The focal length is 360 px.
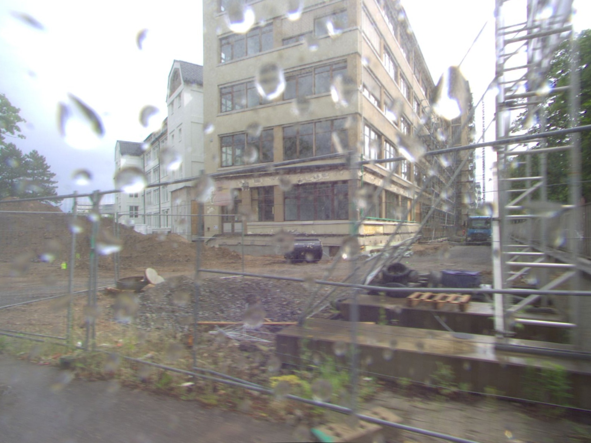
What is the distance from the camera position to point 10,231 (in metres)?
19.7

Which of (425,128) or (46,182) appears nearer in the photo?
(425,128)

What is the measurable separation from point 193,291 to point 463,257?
1890 centimetres

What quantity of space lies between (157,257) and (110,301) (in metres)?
9.35

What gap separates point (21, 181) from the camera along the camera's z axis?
71.4 metres

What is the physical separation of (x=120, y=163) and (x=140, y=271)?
7543 centimetres

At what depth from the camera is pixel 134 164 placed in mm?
79585

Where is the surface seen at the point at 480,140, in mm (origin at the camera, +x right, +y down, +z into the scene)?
(3643, -1534, 7010)

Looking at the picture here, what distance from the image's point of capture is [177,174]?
43338 millimetres

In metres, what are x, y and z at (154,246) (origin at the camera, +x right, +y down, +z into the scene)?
(-6.81, 1.15, 17.86)

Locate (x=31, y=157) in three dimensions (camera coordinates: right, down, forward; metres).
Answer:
(-52.27, -12.20, 74.58)

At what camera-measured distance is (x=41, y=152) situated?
73510 millimetres

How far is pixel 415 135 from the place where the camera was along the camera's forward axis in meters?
3.67

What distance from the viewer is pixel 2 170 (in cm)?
7031

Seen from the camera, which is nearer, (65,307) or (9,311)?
(9,311)

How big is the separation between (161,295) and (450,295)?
18.8 ft

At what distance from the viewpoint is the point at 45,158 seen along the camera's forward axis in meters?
73.5

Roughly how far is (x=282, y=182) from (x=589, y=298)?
23.3 metres

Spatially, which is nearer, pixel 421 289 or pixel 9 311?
pixel 421 289

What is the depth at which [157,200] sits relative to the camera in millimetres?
68858

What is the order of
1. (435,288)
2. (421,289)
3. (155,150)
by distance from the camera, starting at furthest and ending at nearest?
(155,150)
(421,289)
(435,288)

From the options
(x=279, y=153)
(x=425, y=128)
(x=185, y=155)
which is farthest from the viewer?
(x=185, y=155)

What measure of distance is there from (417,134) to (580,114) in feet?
4.57
